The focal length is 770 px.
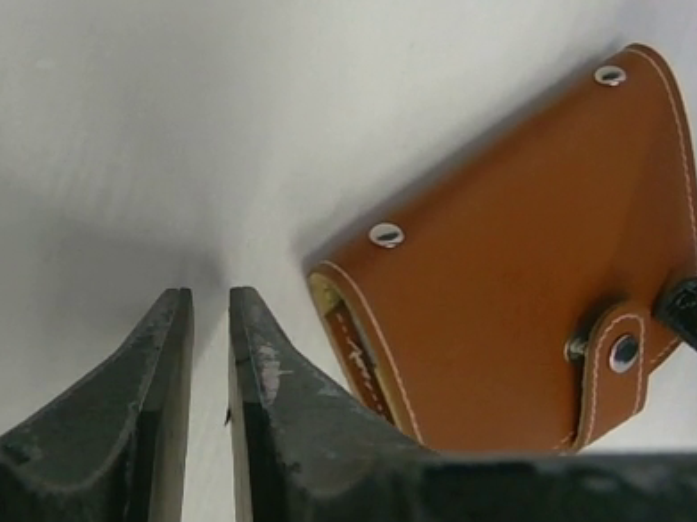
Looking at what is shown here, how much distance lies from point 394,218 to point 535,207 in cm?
3.4

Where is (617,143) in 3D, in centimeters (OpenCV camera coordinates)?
(6.2, -2.8, 19.2)

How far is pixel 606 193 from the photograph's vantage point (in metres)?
0.192

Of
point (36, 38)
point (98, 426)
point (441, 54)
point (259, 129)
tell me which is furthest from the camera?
point (441, 54)

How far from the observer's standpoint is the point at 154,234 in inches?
5.65

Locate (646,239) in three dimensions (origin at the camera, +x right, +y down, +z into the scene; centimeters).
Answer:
(7.1, -0.6, 20.2)

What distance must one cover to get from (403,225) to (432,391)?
0.036 m

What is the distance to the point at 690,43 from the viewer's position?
0.224 meters

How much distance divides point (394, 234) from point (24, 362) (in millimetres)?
78

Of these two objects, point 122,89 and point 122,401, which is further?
point 122,89

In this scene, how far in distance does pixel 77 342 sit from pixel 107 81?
49 millimetres

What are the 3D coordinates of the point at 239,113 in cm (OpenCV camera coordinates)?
(-2.2, -2.9, 14.9)

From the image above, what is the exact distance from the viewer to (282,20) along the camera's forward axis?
0.493 feet

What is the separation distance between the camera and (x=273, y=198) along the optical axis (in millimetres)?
157

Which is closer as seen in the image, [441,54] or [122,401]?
[122,401]

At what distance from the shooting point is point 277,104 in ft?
0.503

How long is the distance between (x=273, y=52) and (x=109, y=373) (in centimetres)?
7.9

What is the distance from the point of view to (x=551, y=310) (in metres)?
0.187

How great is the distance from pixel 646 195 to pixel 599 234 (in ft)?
0.058

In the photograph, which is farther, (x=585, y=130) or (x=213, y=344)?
(x=585, y=130)

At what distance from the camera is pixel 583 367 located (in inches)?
7.60

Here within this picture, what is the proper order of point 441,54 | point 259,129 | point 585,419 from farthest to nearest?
point 585,419, point 441,54, point 259,129

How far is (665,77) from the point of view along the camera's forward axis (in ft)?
0.648
